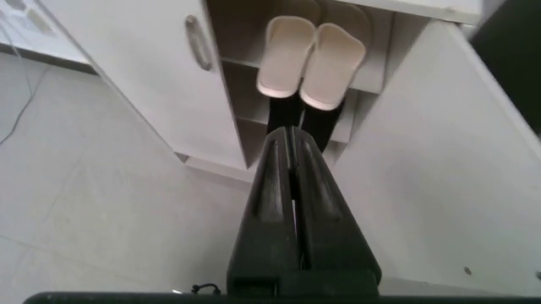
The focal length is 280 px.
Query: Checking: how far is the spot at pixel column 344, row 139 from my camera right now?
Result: About 72.7 cm.
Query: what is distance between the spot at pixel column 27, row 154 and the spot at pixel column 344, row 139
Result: I get 128.7 cm.
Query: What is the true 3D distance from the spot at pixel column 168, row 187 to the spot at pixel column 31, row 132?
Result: That's roughly 67.5 cm.
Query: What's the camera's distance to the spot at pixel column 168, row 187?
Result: Approximately 109.6 cm.
